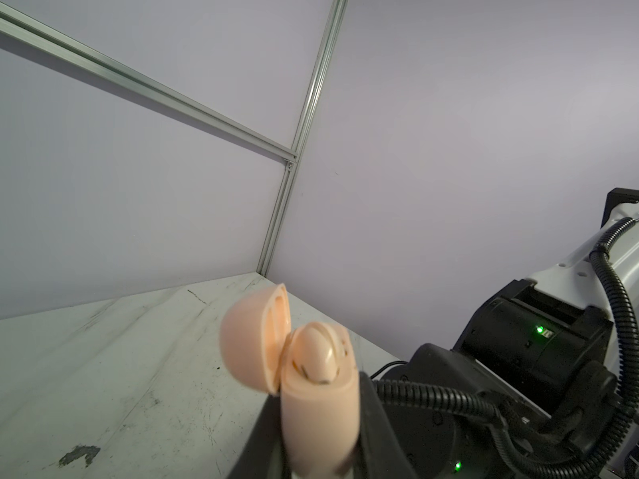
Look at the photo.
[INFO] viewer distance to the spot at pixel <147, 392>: 15 in
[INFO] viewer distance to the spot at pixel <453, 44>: 27 in
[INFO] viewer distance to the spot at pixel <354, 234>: 33 in
